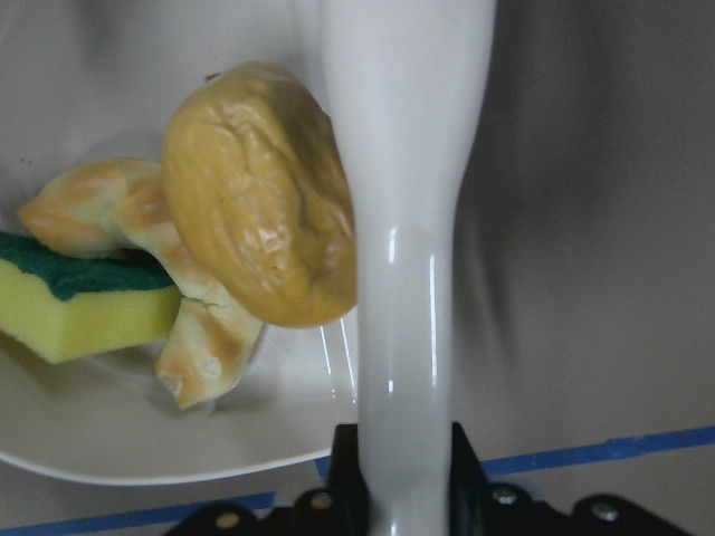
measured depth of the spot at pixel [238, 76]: 14.9 cm
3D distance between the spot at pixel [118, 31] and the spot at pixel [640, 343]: 26.1 cm
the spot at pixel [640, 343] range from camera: 23.0 cm
